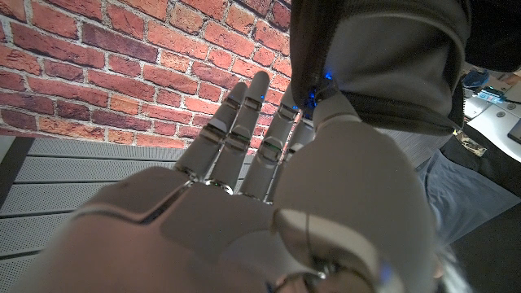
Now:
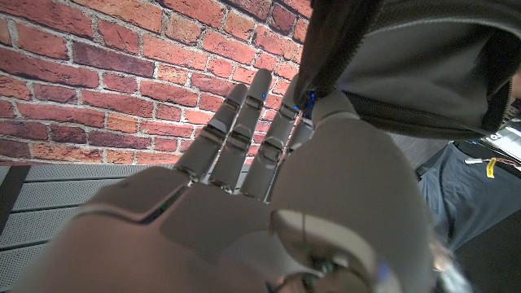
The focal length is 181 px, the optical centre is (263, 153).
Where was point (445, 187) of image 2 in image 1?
[430, 191]
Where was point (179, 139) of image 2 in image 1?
[178, 124]
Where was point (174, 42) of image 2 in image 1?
[177, 30]
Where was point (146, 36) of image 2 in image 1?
[152, 22]
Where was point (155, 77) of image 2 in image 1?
[157, 63]
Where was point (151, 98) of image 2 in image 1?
[153, 82]
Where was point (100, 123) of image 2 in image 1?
[104, 102]
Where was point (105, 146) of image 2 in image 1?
[107, 125]
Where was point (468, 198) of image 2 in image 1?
[451, 202]
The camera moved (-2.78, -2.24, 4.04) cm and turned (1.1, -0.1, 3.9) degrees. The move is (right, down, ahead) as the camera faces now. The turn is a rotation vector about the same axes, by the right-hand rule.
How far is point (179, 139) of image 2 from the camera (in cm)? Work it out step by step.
Match in image 1: (178, 124)
Lens distortion: small
Corrected for the turn = (178, 124) rotated by (-1.1, 0.1, -3.9) degrees = (177, 133)
Parallax in y = 133 - 139 = -6 px, too small to triangulate
Depth by eye ≈ 75.9 cm
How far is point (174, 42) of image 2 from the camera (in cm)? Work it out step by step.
Match in image 1: (177, 30)
Lens distortion: small, but non-square pixels can throw off triangulation
Depth by eye ≈ 55.0 cm
